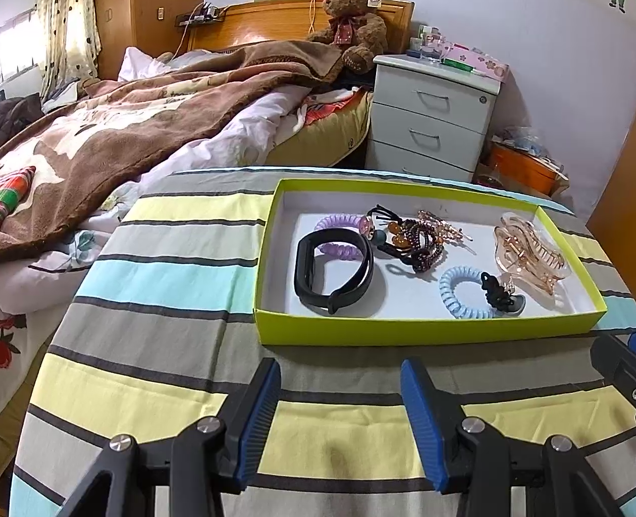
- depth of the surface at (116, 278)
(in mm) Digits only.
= 224
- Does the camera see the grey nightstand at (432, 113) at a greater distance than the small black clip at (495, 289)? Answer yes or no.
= Yes
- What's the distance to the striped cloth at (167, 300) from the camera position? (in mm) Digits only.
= 210
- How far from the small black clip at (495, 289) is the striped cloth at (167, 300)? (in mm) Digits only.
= 237
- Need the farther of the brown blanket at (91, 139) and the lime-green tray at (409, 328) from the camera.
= brown blanket
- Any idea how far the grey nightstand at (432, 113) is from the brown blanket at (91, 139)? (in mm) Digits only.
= 960
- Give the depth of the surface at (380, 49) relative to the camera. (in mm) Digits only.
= 954
